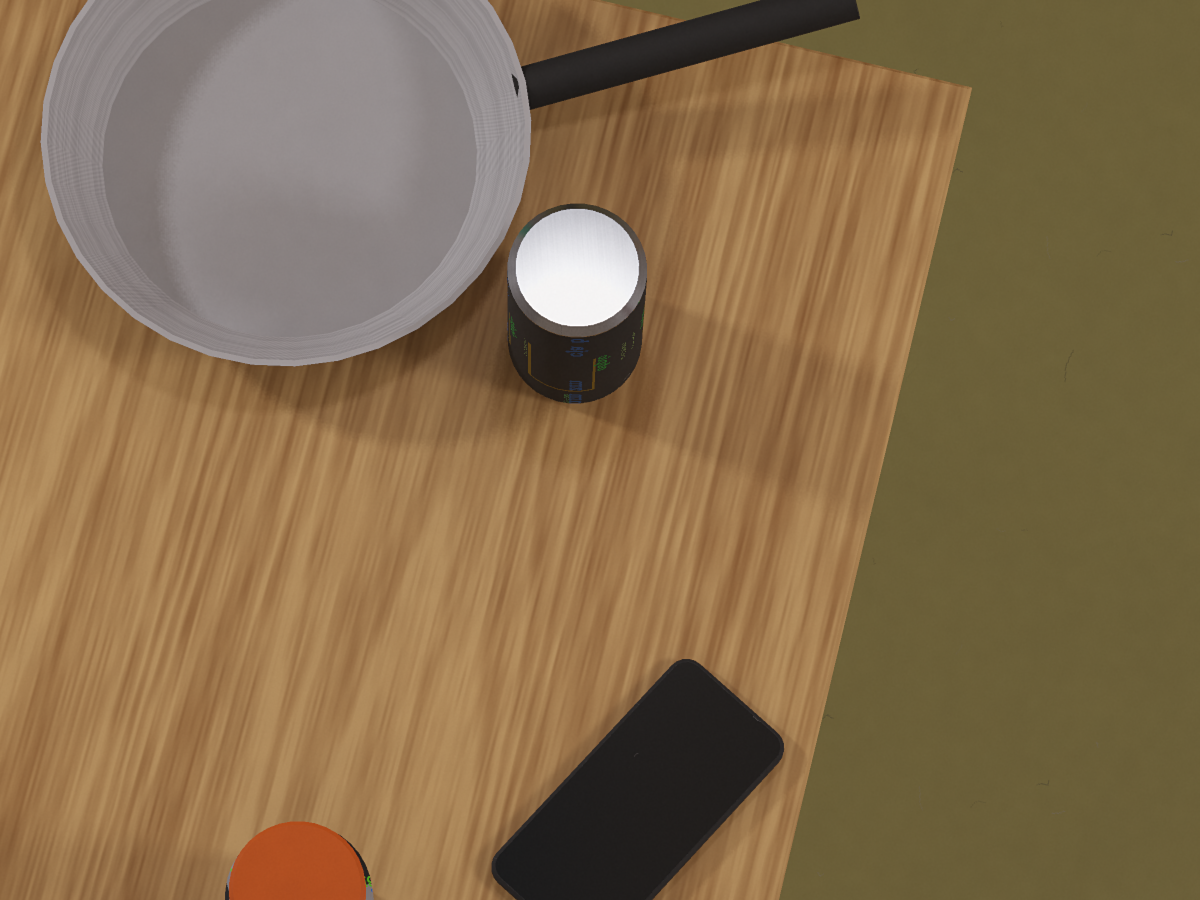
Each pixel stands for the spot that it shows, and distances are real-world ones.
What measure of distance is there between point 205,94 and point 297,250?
9.4 cm

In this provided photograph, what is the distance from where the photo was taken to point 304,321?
8.245ft

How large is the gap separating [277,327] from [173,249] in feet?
0.21

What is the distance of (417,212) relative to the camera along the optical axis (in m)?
2.53

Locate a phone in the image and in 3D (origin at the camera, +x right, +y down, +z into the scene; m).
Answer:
(643, 795), at (0.021, 0.166, 2.448)

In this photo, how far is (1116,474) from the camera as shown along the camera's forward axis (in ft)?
11.43

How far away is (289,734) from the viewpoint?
8.076 feet

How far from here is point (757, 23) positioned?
2492 mm

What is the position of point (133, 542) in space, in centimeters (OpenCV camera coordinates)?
(-22.7, 4.5, 248.6)

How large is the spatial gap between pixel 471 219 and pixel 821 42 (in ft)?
3.54

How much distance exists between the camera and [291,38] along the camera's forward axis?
8.374 feet

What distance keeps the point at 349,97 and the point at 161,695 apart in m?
0.32

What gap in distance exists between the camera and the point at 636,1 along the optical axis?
357.2 centimetres

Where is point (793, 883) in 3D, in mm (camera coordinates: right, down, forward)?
(129, 289, 3406)

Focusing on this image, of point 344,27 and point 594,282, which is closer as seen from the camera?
point 594,282

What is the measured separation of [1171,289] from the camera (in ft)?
11.55
